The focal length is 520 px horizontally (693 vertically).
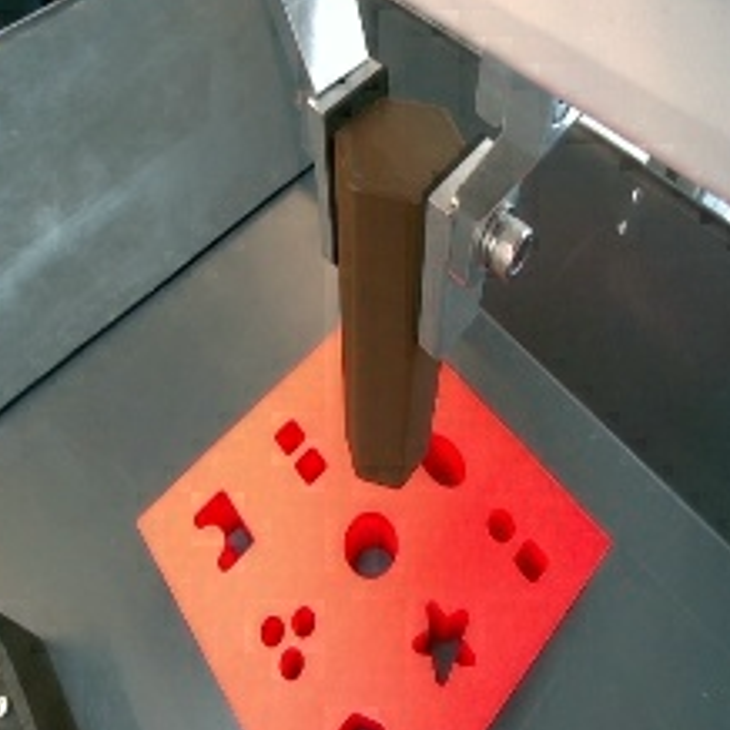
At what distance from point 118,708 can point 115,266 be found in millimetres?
300

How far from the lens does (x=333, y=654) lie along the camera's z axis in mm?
315

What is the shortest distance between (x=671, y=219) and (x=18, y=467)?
516 mm

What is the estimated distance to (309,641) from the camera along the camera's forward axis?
12.58 inches

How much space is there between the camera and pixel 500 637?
31.4cm

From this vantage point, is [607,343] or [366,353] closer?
[366,353]

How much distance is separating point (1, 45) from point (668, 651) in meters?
0.636

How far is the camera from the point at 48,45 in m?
0.468

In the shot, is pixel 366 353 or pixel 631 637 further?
pixel 631 637

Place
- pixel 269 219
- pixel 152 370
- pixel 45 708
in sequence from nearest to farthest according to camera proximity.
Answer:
pixel 45 708 < pixel 152 370 < pixel 269 219

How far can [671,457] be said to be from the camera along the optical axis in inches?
15.33

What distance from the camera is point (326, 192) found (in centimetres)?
13.8

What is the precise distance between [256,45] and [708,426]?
1.628 feet

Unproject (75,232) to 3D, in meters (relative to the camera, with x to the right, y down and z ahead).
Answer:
(-0.271, -0.093, 0.490)

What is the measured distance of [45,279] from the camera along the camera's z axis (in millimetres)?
480

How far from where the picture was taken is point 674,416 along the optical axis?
14.67 inches

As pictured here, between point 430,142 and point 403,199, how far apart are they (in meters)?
0.018

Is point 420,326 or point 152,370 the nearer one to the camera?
point 420,326

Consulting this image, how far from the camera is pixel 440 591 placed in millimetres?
329

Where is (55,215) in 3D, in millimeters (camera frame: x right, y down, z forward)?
(-285, -103, 483)

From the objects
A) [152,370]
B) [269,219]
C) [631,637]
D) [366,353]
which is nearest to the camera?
[366,353]

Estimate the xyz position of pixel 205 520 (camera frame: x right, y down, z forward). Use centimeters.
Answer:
(-11.1, 8.2, 36.2)

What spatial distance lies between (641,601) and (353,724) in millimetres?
215
